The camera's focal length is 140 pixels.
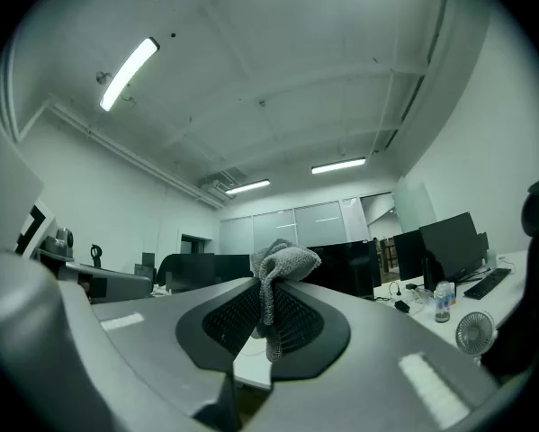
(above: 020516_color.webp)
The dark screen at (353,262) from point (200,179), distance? Estimated: 4.19 metres.
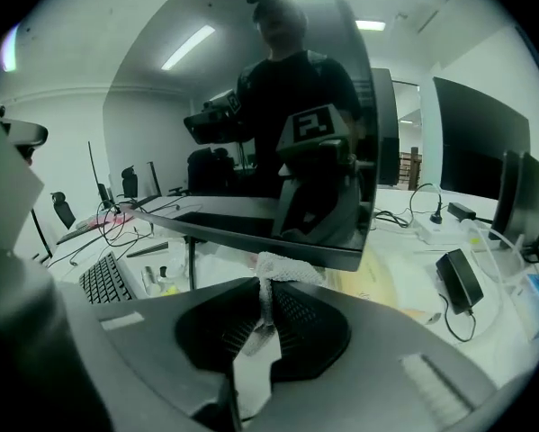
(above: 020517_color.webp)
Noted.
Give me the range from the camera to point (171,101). That's 2.29 metres.
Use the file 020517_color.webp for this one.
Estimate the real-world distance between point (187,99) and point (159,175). Around 2.21 metres.
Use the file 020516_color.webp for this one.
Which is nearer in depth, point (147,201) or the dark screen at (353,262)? The dark screen at (353,262) sits closer.
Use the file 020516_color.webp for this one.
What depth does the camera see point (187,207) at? 3.36 metres from the camera.
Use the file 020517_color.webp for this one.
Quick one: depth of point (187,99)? Its depth is about 2.60 metres.
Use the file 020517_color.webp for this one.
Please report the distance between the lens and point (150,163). 2.36 metres from the camera.
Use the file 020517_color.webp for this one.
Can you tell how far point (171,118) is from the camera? It's 2.46 metres away.
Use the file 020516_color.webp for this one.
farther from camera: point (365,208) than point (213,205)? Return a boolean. false
